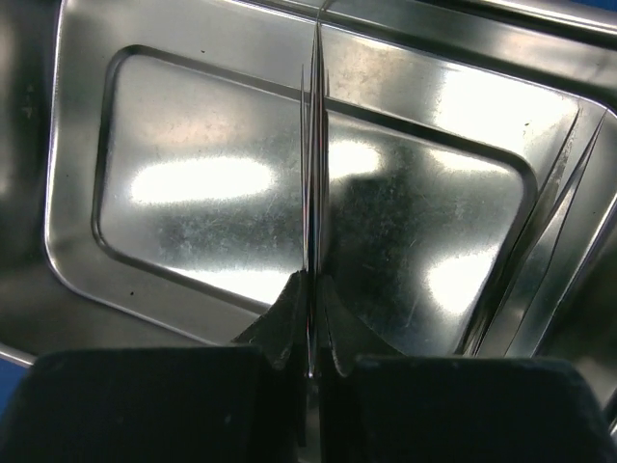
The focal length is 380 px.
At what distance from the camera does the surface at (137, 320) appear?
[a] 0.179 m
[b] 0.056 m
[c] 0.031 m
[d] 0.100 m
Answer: [a]
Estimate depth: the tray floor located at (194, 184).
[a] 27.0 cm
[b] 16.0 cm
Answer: [b]
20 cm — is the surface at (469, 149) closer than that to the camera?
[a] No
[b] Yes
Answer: [b]
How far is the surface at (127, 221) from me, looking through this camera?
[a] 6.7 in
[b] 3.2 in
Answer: [a]
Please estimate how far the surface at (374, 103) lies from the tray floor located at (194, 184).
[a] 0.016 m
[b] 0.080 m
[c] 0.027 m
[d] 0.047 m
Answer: [b]
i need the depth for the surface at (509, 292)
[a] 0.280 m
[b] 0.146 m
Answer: [b]
